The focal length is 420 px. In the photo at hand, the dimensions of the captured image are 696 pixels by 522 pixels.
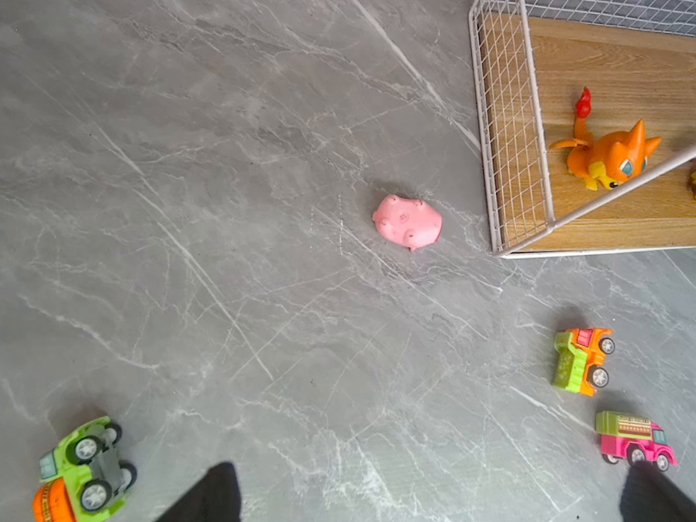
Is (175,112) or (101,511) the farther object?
(175,112)

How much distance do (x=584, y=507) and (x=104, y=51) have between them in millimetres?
444

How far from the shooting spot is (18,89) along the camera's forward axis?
1.014 ft

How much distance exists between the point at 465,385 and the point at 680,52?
1.158 feet

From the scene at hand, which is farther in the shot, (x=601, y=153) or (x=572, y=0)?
(x=572, y=0)

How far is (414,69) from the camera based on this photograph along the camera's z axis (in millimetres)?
330

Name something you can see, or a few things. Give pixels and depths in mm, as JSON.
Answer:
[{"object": "orange-cab car", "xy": [581, 361], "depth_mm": 274}, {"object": "pink car", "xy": [633, 440], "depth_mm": 269}, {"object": "floor", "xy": [173, 136], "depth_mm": 310}]

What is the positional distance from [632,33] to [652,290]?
222mm

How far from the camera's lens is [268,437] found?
0.283 m

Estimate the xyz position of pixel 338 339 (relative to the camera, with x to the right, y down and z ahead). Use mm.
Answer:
(-4, 49, 294)

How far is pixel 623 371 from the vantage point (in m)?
0.301

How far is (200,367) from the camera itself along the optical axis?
288mm

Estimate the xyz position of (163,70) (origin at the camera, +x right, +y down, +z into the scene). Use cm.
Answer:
(-12.0, -12.2, 31.7)

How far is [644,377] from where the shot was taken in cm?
30.1

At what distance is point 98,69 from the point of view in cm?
31.4

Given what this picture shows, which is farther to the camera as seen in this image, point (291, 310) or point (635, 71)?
point (635, 71)

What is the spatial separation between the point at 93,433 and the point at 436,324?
204 mm

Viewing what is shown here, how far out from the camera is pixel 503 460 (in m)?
0.287
